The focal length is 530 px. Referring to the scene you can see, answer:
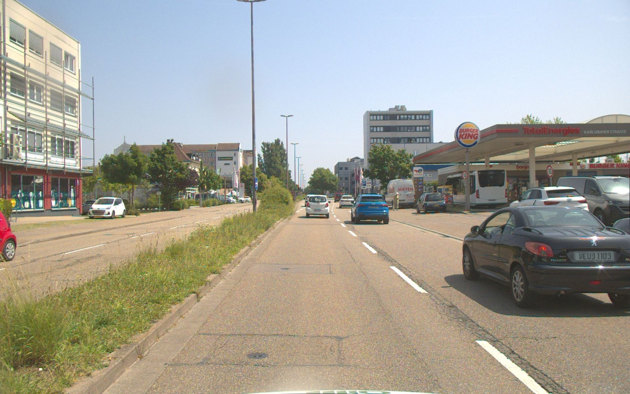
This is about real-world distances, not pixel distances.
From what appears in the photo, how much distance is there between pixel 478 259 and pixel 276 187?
101 ft

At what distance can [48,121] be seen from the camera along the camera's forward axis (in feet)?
132

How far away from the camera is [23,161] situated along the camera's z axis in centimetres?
3515

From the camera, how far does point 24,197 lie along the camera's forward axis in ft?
120

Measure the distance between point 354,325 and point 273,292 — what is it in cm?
247

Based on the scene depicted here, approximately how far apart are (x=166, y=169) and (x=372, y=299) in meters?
48.6

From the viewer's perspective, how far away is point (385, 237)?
20006 mm

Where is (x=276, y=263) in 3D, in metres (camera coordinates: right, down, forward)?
(-1.01, 1.53, 12.17)

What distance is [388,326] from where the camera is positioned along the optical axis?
21.0ft

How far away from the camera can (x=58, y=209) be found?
1642 inches

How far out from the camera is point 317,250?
15.1 meters

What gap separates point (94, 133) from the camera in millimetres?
45448

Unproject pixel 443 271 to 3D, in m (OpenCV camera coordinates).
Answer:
(2.58, 1.55, 11.07)

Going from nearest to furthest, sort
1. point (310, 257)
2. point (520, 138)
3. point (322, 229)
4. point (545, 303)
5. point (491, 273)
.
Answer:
point (545, 303) < point (491, 273) < point (310, 257) < point (322, 229) < point (520, 138)

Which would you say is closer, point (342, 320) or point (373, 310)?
point (342, 320)

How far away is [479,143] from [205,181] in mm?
39725

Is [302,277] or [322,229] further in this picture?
[322,229]

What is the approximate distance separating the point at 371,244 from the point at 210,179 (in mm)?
60554

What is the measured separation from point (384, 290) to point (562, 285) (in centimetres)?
305

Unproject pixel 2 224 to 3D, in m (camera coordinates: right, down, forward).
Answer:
(-8.27, 0.76, 13.76)

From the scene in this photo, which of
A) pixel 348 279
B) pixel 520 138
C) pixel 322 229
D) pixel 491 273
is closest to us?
pixel 491 273

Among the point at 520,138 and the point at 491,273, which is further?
the point at 520,138

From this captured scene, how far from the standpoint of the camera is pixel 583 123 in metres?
39.9
